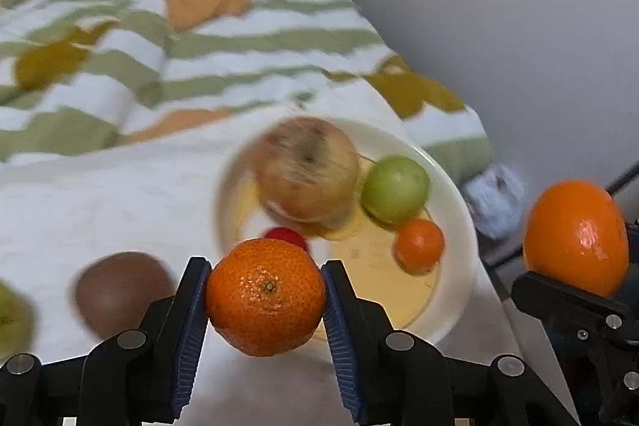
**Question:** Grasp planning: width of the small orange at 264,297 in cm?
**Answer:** 3.3 cm

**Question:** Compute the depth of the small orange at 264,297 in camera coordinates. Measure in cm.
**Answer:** Somewhere near 9.3 cm.

